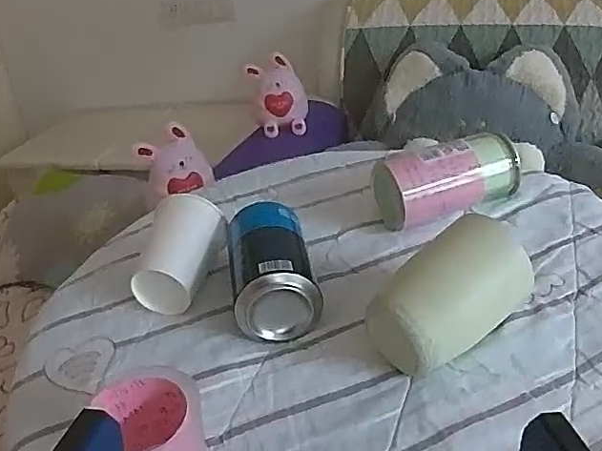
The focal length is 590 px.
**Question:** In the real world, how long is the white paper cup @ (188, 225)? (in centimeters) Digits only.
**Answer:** 10.6

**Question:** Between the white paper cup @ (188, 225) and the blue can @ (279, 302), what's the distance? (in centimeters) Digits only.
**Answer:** 12.1

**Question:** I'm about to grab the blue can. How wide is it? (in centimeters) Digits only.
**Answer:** 5.8

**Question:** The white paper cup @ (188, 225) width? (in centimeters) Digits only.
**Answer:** 5.4

